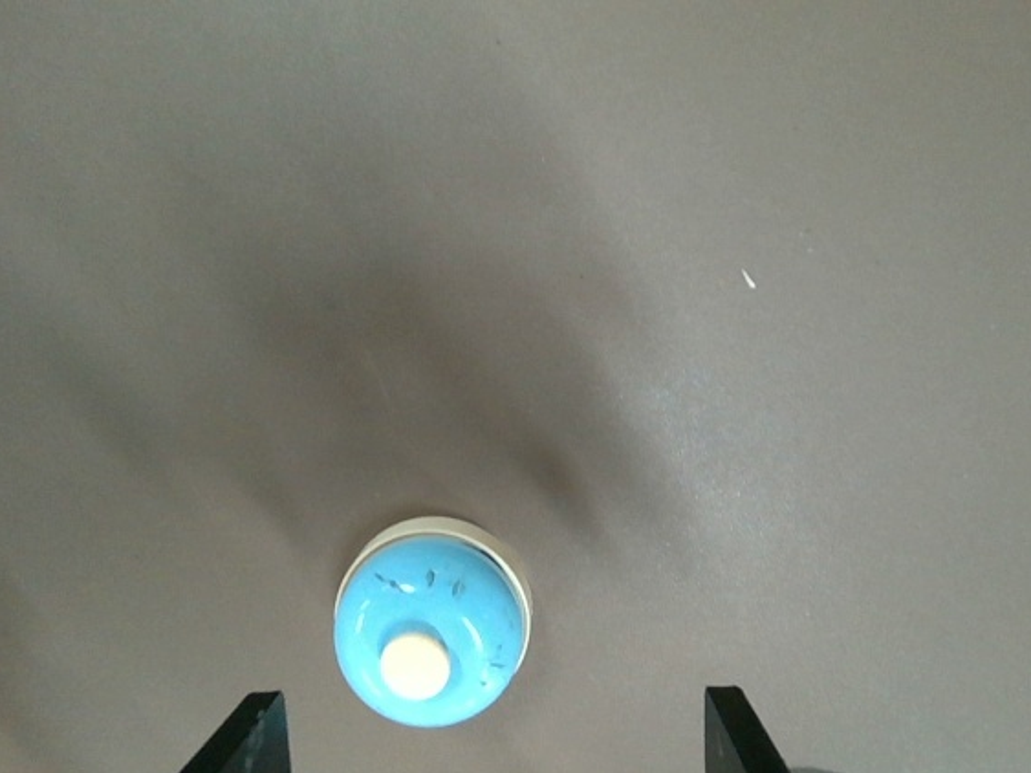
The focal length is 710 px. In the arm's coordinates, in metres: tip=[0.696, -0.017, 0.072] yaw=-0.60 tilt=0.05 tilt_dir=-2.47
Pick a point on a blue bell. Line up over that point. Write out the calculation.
Blue bell: pixel (433, 627)
Where the gripper would land: (506, 621)
Gap right in the picture ≈ -0.020 m
Gap up in the picture ≈ 0.002 m
Picture right, in the arm's axes = (cos(yaw), sin(yaw)) = (cos(-0.60), sin(-0.60)) = (0.825, -0.565)
Picture up, in the arm's axes = (-sin(yaw), cos(yaw)) = (0.565, 0.825)
Move = gap right · picture right + gap up · picture up = -0.020 · (0.825, -0.565) + 0.002 · (0.565, 0.825) = (-0.015, 0.013) m
Target = tip + move = (0.696, -0.017) + (-0.015, 0.013) = (0.681, -0.004) m
Distance to move = √((-0.015)² + 0.013²) = 0.01985 m
Lined up to begin with (within 0.02 m)? 0.01985 < 0.02, so yes
